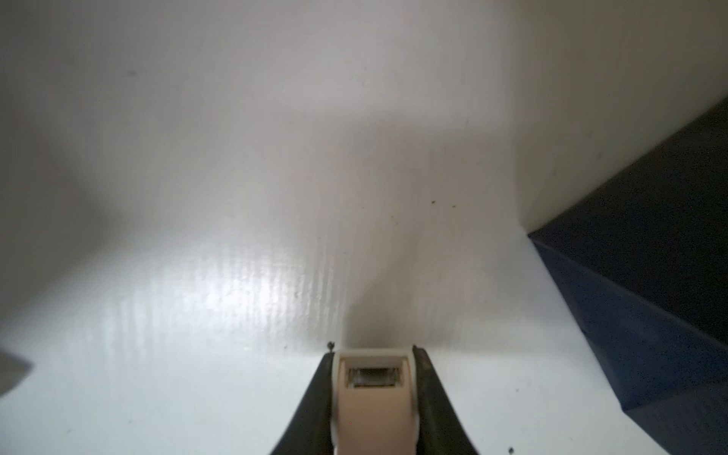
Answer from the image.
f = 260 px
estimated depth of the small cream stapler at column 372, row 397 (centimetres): 6.9
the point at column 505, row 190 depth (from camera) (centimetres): 10.1
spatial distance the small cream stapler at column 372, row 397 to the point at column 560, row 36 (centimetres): 12.7
